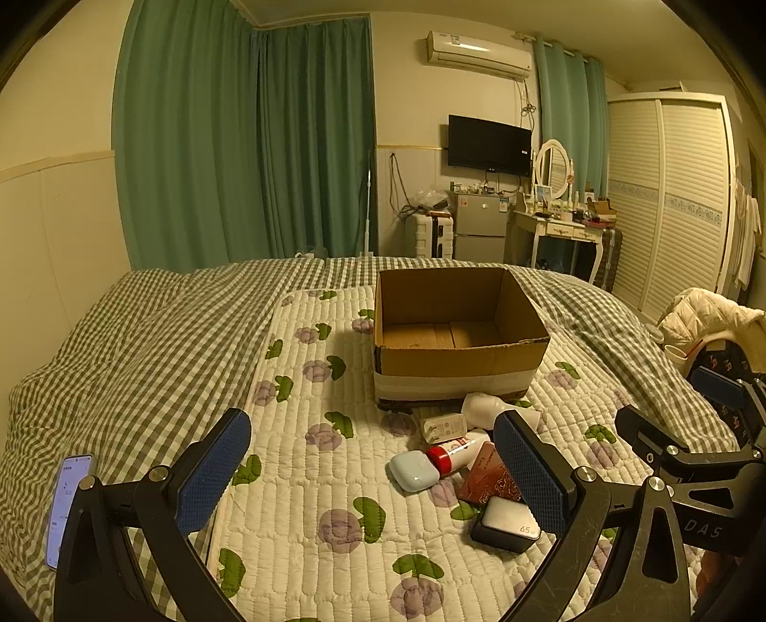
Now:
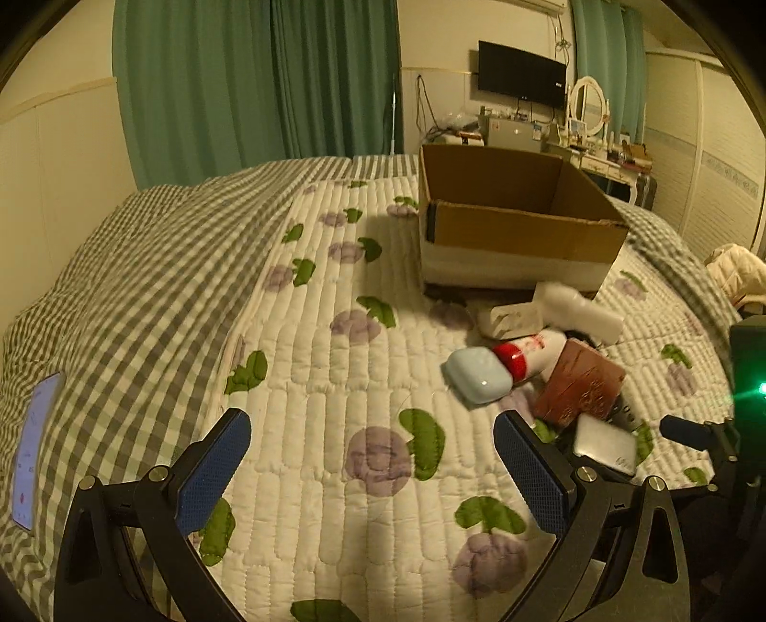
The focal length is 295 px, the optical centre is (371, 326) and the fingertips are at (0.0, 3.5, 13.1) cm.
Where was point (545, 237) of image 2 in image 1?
[471, 361]
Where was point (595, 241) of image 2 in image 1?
[516, 357]
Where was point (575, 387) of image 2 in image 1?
[490, 477]
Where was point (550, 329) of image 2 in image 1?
[475, 431]
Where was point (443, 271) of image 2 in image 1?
[390, 392]
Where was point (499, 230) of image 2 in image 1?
[430, 364]
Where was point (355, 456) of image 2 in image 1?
[324, 528]
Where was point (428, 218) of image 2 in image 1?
[375, 357]
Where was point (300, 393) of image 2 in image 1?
[286, 485]
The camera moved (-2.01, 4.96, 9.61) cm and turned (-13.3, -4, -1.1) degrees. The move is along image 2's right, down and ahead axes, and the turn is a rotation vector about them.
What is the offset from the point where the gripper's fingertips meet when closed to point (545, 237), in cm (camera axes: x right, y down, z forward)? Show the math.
In image 1: (471, 361)
Lens distortion: too large to triangulate
Depth ~ 22.2 cm
Right of the camera ~ 15.5 cm
Down from the camera ~ -8.1 cm
From the fingertips = (right, down, depth) - fingertips = (15.5, -8.1, 22.2) - (0.0, 3.5, 13.1) = (15.5, -11.6, 9.1) cm
Between the fingers? no
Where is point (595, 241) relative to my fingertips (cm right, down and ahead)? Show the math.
In image 1: (516, 357)
Lens distortion: too large to triangulate
Depth ~ 21.5 cm
Right of the camera ~ 21.6 cm
Down from the camera ~ -8.3 cm
From the fingertips = (right, down, depth) - fingertips = (21.6, -8.3, 21.5) - (0.0, 3.5, 13.1) = (21.6, -11.8, 8.4) cm
Between the fingers? no
